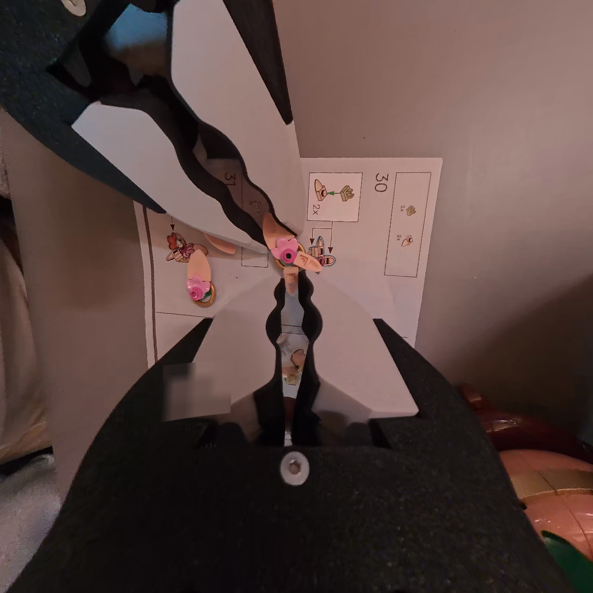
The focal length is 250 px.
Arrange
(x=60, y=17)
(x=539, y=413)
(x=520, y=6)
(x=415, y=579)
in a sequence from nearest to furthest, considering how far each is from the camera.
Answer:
1. (x=415, y=579)
2. (x=60, y=17)
3. (x=520, y=6)
4. (x=539, y=413)

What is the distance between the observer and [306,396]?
6.28 inches

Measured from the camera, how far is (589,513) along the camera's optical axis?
7.8 cm

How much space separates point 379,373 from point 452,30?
16.5cm

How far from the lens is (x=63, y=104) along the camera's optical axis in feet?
0.27

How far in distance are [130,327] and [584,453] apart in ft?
0.88

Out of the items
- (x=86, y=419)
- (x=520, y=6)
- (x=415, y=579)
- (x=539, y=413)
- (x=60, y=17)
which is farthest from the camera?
(x=86, y=419)

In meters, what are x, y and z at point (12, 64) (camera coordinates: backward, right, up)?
(-0.073, -0.083, 0.068)

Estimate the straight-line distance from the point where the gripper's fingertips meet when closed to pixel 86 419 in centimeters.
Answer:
20.4

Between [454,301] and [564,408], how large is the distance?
0.275 feet

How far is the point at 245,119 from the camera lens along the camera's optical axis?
0.295 ft

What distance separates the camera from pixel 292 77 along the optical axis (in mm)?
134

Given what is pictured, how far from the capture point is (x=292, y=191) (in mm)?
114

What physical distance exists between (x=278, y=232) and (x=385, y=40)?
10.8 cm

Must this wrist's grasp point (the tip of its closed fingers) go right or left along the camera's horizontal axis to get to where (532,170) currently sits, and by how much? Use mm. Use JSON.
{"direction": "right", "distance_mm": 118}

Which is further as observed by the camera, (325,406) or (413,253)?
(413,253)

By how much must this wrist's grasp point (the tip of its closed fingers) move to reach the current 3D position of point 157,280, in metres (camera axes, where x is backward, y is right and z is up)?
(-0.024, -0.091, 0.000)

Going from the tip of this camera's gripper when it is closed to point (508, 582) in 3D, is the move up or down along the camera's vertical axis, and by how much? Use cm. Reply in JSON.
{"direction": "down", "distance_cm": 5.3}

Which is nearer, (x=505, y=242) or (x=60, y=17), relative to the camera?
(x=60, y=17)

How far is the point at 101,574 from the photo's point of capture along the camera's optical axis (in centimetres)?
3.7

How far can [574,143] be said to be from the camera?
118 millimetres

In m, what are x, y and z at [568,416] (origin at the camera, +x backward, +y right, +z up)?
(-0.137, 0.150, -0.066)

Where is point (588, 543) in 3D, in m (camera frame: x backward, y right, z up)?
(-0.075, 0.089, -0.075)

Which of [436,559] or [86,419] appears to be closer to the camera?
[436,559]

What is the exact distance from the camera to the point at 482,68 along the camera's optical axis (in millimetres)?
119

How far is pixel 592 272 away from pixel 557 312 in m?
0.02
